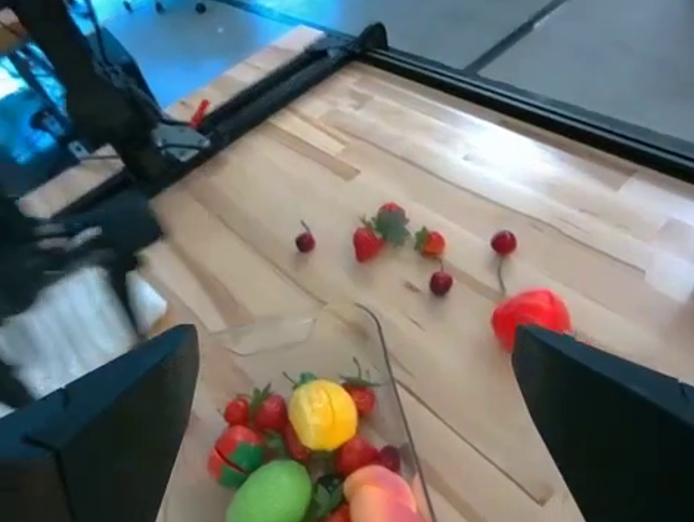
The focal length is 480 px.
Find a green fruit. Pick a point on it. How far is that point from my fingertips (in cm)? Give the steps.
Where the fingertips would meet: at (371, 343), depth ≈ 10.9 cm
Green fruit: at (272, 499), depth ≈ 33.5 cm
Forward = object depth − fingertip depth = 33.5 − 10.9 = 22.6 cm
Right of the fingertips ≈ -4.7 cm
Down from the fingertips ≈ 14.8 cm
Distance = √(forward² + right² + down²) = √(22.6² + (-4.7)² + 14.8²) = 27.4 cm
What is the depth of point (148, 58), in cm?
304.2
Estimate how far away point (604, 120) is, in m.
0.553
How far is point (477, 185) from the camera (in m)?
0.549
